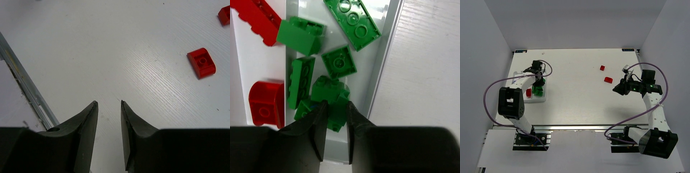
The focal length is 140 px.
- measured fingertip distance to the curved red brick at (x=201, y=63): 24.3 centimetres
